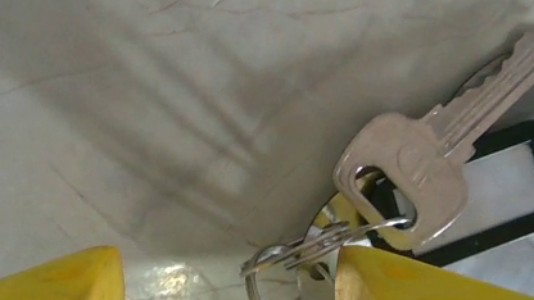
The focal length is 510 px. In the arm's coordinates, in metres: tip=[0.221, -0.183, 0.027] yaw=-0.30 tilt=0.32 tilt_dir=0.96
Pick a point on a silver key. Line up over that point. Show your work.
Silver key: pixel (421, 155)
Going straight down, the gripper lands at: (222, 244)
Gap right in the image ~ 0.040 m
Gap up in the image ~ 0.019 m
Image right, in the arm's axes = (cos(yaw), sin(yaw)) = (cos(-0.30), sin(-0.30)) = (0.955, -0.296)
Image up, in the arm's axes = (-sin(yaw), cos(yaw)) = (0.296, 0.955)
Move = gap right * image right + gap up * image up = 0.040 * (0.955, -0.296) + 0.019 * (0.296, 0.955) = (0.044, 0.006) m
New position = tip + move = (0.221, -0.183) + (0.044, 0.006) = (0.265, -0.177) m
Length of the move = sqrt(0.044**2 + 0.006**2) = 0.044 m
Lined up already (within 0.02 m)? 0.044 >= 0.02, so no
